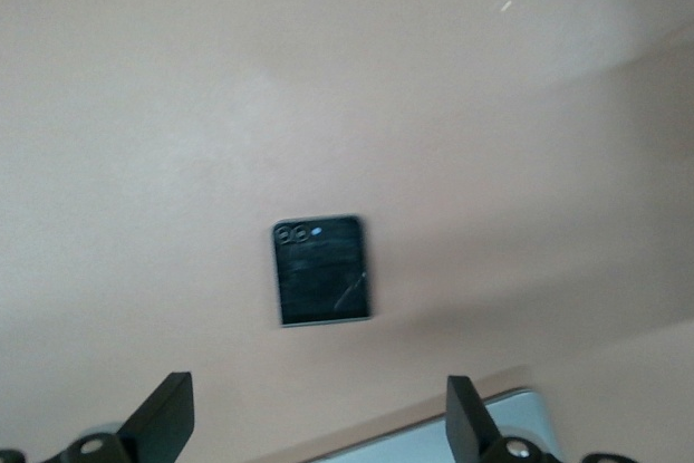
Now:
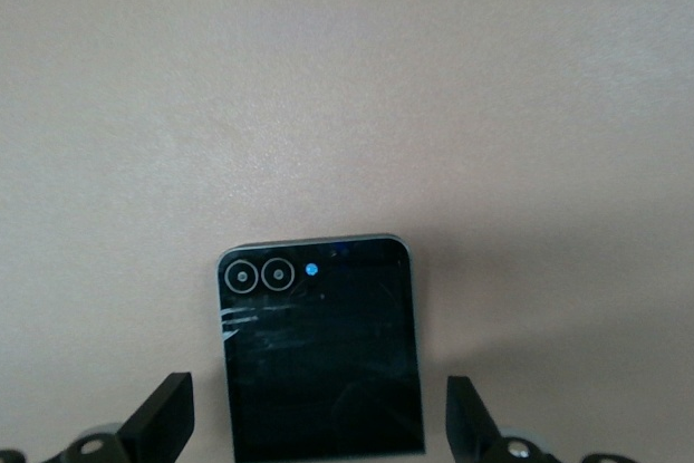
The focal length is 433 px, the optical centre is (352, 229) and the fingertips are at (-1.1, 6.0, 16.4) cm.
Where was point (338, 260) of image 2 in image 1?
[329, 226]
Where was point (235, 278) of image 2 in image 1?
[280, 236]
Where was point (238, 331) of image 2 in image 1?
[281, 261]
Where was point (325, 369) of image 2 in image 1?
[324, 280]
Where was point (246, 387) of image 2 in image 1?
[285, 288]
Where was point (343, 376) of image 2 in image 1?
[332, 282]
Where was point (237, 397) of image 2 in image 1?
[282, 292]
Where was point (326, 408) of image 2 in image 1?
[324, 299]
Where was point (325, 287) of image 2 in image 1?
[322, 239]
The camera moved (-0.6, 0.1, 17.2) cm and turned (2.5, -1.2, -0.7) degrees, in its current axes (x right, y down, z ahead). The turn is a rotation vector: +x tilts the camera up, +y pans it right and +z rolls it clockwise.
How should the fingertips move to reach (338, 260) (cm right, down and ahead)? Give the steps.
Match in image 1: (329, 226)
Lens distortion: small
With the camera's turn undone = (329, 226) rotated by (-2.5, 1.2, 0.7) degrees = (338, 245)
Disparity in y = 245 - 260 = -15 px
Pixels from centre = 245 - 229 = 16 px
Depth = (focal length * move down - pixels from centre * move ahead) / disparity = (433 * 0.1 - 16 * 17.2) / (-15) = (43.3 - 275.2) / (-15) = -231.9 / (-15) = 15.5 cm
Right of the camera = (x - centre x) * depth / focal length = (338 - 352) * 15.5 / 433 = -0.5 cm
Down from the camera = (y - centre y) * depth / focal length = (260 - 229) * 15.5 / 433 = 1.1 cm
From the fingertips = (right, down, depth) - fingertips = (-0.5, 1.1, 15.5) - (-1.1, 6.0, 16.4) = (0.6, -4.9, -0.9) cm
Is that point where the fingertips would close? no
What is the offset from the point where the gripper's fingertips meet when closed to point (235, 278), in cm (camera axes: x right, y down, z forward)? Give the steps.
Match in image 1: (280, 236)
Lens distortion: small
With the camera's turn undone = (280, 236) rotated by (-2.5, 1.2, 0.7) degrees = (289, 254)
Disparity in x = 289 - 235 = 54 px
Pixels from centre = 289 - 352 = -63 px
Depth = (focal length * move right - pixels from centre * move ahead) / disparity = (433 * (-0.6) - (-63) * 17.2) / 54 = (-259.8 - (-1083.6)) / 54 = 823.8 / 54 = 15.3 cm
Right of the camera = (x - centre x) * depth / focal length = (235 - 352) * 15.3 / 433 = -4.1 cm
Down from the camera = (y - centre y) * depth / focal length = (278 - 229) * 15.3 / 433 = 1.7 cm
From the fingertips = (right, down, depth) - fingertips = (-4.1, 1.7, 15.3) - (-1.1, 6.0, 16.4) = (-3.0, -4.3, -1.1) cm
Is that point where the fingertips would close? no
